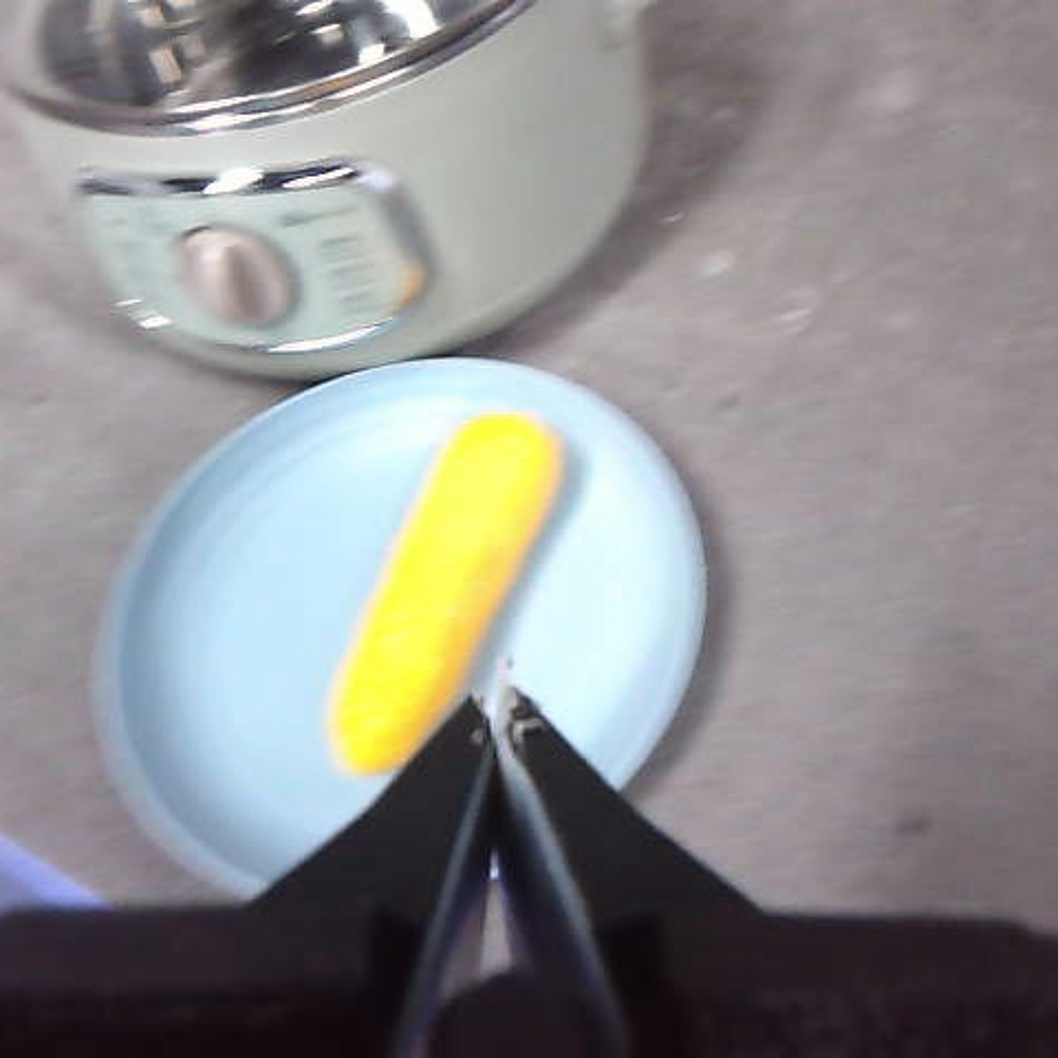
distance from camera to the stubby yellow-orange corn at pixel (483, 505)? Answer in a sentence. Relative to the camera, the stubby yellow-orange corn at pixel (483, 505) sits at a depth of 0.328m.
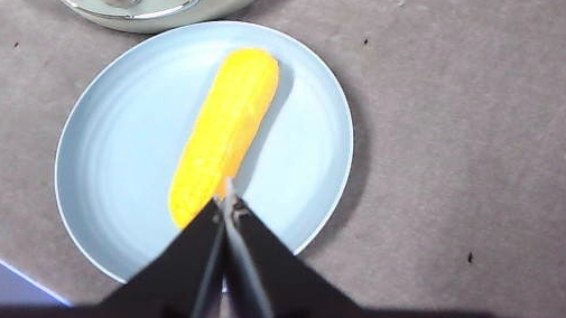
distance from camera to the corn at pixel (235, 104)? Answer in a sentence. Relative to the camera, the corn at pixel (235, 104) sits at a depth of 0.325m.
